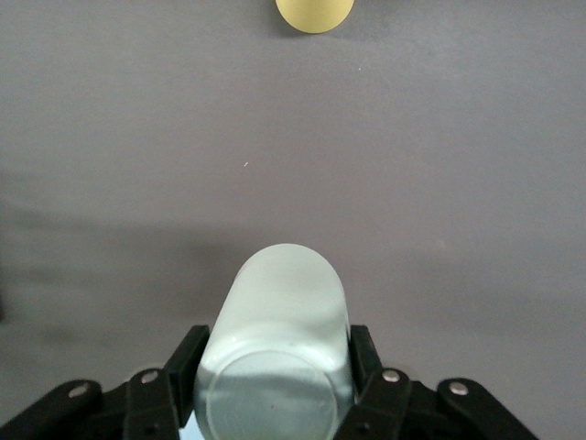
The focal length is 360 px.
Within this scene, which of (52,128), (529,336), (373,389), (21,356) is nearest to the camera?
(373,389)

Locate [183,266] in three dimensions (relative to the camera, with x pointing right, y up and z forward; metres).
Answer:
(-0.129, -0.052, 0.409)

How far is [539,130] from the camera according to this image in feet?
1.186

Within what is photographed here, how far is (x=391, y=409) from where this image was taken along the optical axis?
0.307 ft

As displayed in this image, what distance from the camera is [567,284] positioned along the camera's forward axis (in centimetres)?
40.0

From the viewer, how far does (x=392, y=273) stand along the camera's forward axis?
0.403 meters

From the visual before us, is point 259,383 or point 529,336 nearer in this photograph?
point 259,383

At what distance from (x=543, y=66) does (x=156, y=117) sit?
1.296ft

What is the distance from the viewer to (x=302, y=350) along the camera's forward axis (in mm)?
116

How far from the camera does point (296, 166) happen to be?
14.87 inches

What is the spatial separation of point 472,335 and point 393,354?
95 millimetres

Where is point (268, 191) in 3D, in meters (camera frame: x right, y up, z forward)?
(-0.029, 0.033, 0.385)

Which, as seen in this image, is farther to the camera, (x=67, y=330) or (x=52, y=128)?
(x=67, y=330)

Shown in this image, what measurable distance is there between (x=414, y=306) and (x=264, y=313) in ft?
1.066

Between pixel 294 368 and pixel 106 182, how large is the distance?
35.5cm

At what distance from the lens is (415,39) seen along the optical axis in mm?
346

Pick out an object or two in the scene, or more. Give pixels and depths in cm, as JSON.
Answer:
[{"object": "yellow cup", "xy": [316, 14], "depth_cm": 31.1}, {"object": "pale green cup", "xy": [282, 321], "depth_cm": 12.6}]

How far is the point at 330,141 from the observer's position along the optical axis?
0.371 m
